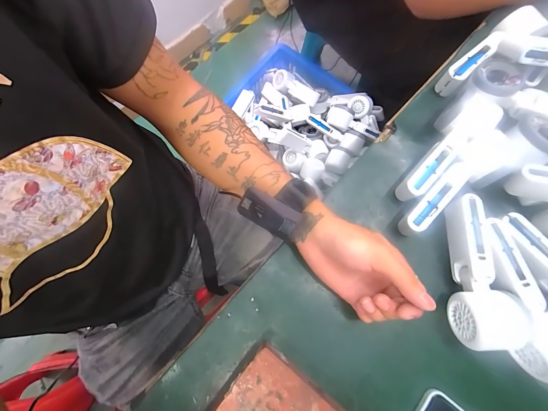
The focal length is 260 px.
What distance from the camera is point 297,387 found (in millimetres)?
255

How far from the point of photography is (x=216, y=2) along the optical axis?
3.665ft

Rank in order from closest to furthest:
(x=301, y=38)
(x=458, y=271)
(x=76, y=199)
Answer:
(x=76, y=199) → (x=458, y=271) → (x=301, y=38)

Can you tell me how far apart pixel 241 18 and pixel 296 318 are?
144.1 cm

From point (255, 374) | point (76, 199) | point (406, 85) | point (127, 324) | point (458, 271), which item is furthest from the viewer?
point (406, 85)

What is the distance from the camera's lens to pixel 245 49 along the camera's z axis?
1.212m

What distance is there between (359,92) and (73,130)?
69.4 centimetres

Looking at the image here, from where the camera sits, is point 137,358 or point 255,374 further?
point 137,358

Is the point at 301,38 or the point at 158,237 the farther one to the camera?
the point at 301,38

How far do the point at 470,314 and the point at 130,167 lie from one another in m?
0.381

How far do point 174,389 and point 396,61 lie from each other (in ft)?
2.400

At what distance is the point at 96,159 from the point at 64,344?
1143 mm

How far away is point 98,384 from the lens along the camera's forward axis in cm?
42.5

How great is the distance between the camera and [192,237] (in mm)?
453

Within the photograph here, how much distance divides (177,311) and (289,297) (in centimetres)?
25.5

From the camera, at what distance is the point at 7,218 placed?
180 millimetres

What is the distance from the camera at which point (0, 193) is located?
16.8cm

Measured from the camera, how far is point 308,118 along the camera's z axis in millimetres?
695

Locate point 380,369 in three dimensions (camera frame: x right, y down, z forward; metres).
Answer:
(0.122, 0.188, 0.299)

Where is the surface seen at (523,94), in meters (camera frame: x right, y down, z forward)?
(0.326, -0.146, 0.341)

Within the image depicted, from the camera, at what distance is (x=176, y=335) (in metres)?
0.464

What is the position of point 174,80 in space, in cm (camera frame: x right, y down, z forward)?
(-10.8, -13.7, 28.5)

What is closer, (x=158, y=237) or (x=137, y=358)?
(x=158, y=237)
